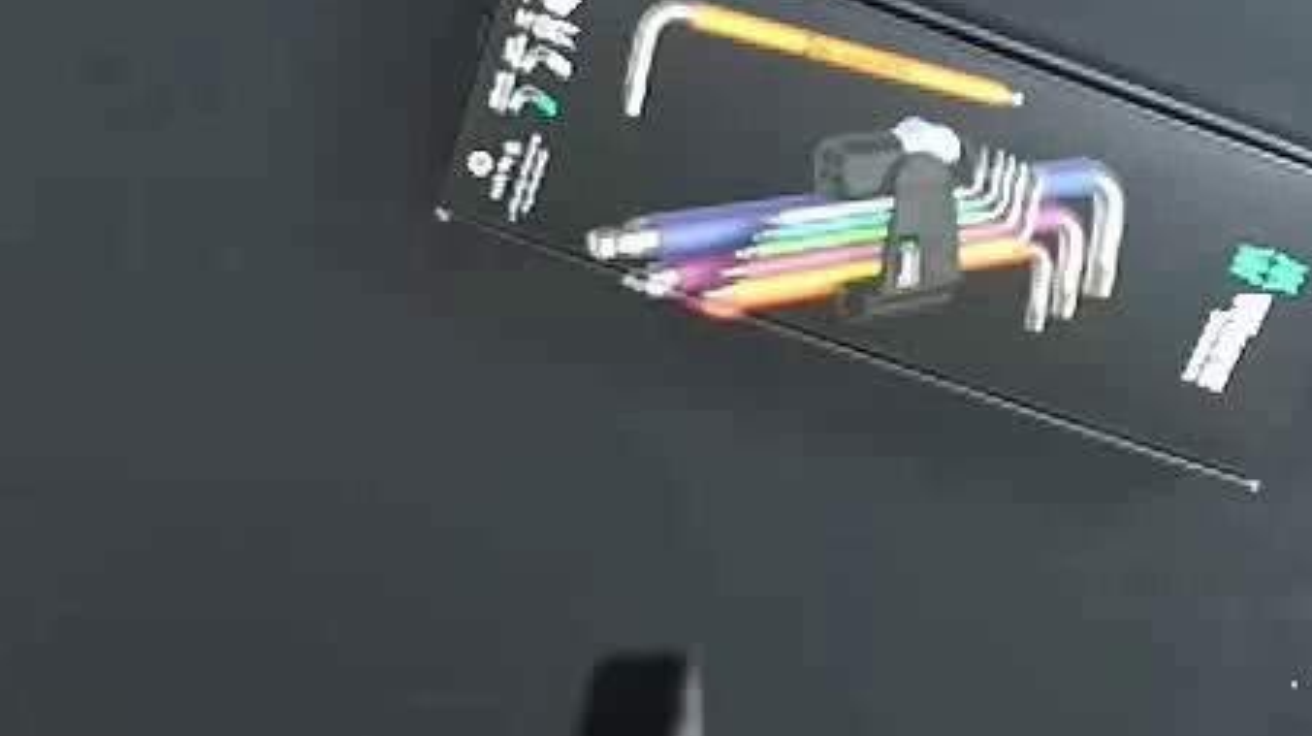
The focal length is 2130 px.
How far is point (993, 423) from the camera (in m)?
0.638
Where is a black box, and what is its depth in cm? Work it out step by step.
Pixel: (839, 170)
Edge pixels: (851, 350), (970, 25)
Span in the image = sqrt((970 - 851)**2 + (350 - 25)**2) = 346 px
Actual span ~ 9.4 cm
Depth = focal length * actual span / span in the image = 2130 * 9.4 / 346 = 57.9 cm
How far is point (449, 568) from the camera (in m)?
0.649
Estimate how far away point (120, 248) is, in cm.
60.1
